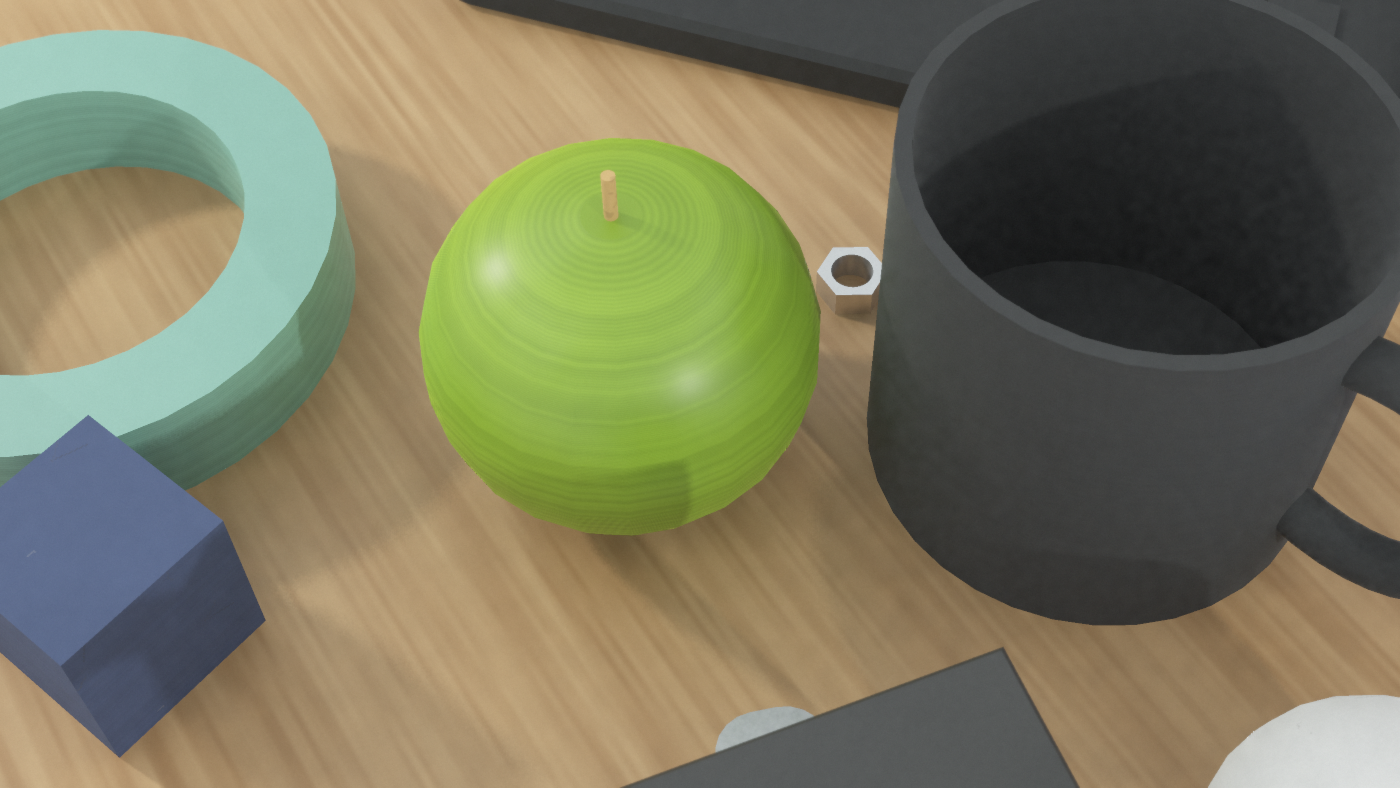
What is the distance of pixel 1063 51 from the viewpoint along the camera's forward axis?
34.4 cm

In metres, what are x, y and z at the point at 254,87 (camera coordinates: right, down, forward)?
(-0.096, -0.066, 0.401)

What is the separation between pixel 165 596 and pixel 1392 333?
250mm

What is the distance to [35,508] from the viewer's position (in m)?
0.326

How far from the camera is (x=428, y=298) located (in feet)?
1.097

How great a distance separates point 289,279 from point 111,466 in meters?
0.058

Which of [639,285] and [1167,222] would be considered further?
[1167,222]

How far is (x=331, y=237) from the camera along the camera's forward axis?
37.7cm

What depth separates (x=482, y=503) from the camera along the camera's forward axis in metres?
0.367

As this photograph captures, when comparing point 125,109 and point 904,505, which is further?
point 125,109

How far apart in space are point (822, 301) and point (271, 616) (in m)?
0.131

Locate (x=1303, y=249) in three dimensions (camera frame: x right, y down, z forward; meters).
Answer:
(0.115, -0.027, 0.354)

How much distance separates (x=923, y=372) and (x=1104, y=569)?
5.0 cm

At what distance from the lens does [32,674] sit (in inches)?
13.38

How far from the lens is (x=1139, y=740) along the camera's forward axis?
33.6 centimetres

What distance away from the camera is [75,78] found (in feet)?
1.325

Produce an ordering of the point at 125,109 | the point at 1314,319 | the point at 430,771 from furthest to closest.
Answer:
the point at 125,109, the point at 1314,319, the point at 430,771
